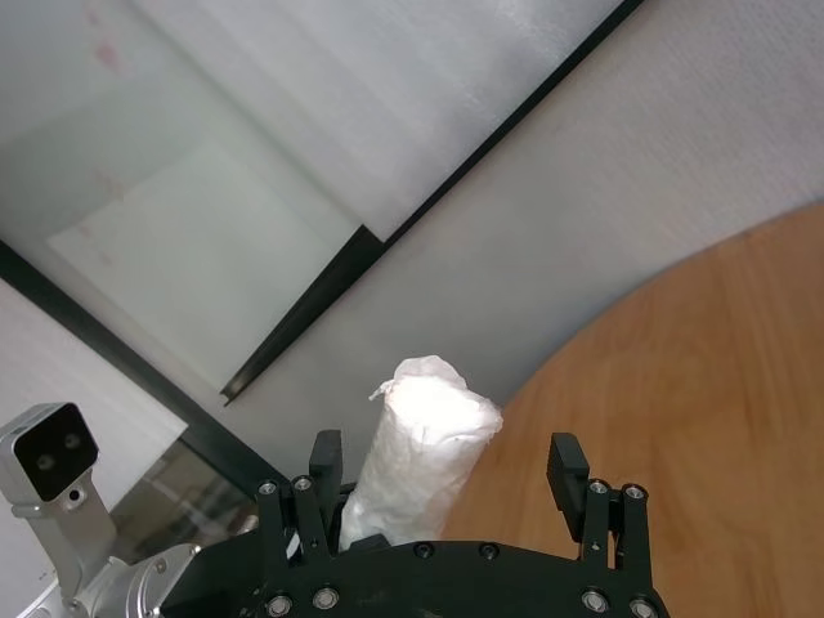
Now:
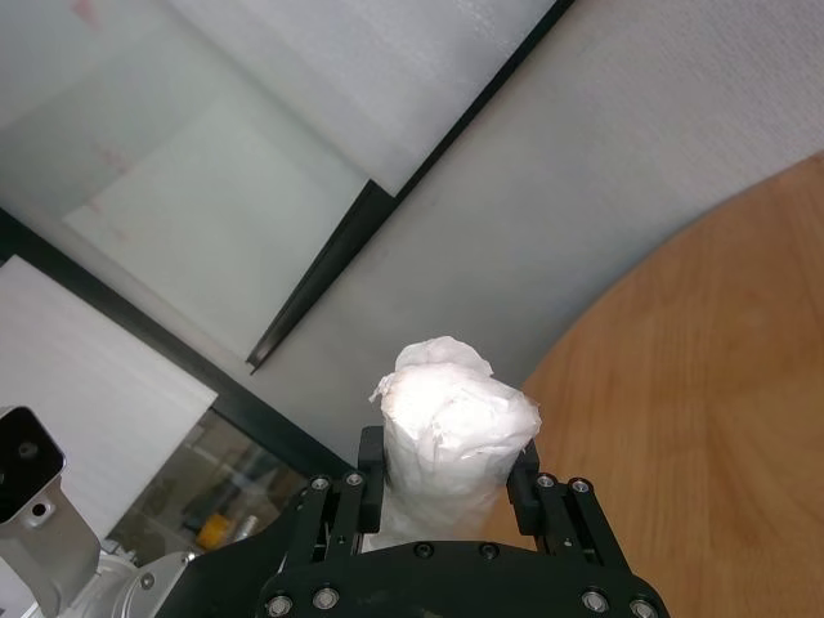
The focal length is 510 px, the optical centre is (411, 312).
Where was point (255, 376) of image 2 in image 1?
[228, 408]
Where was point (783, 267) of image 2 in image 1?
[716, 322]
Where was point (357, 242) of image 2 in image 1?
[344, 281]
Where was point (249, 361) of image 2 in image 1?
[223, 392]
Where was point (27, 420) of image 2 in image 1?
[74, 415]
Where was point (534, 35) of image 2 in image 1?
[516, 115]
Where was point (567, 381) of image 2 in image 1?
[534, 417]
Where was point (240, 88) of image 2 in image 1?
[247, 134]
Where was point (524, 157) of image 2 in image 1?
[503, 215]
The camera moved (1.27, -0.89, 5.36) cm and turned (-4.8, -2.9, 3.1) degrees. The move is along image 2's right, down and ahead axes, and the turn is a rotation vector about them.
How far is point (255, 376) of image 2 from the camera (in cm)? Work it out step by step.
Match in image 1: (228, 408)
Lens distortion: small
With the camera's turn undone = (228, 408) rotated by (4.8, 2.9, -3.1) degrees = (263, 372)
Disparity in x = 263 - 255 = 8 px, too small to triangulate
Depth ≈ 198.0 cm
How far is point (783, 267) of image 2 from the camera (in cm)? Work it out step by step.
Match in image 1: (716, 322)
Lens distortion: small
With the camera's turn undone = (716, 322) rotated by (4.8, 2.9, -3.1) degrees = (752, 261)
Disparity in x = 752 - 783 = -31 px
Pixels from centre = 752 - 411 = 341 px
Depth = (focal length · move right - pixels from centre · move ahead) / disparity = (510 · 1.27 - 341 · 5.36) / (-31) = (647.7 - 1827.76) / (-31) = -1180.06 / (-31) = 38.1 cm
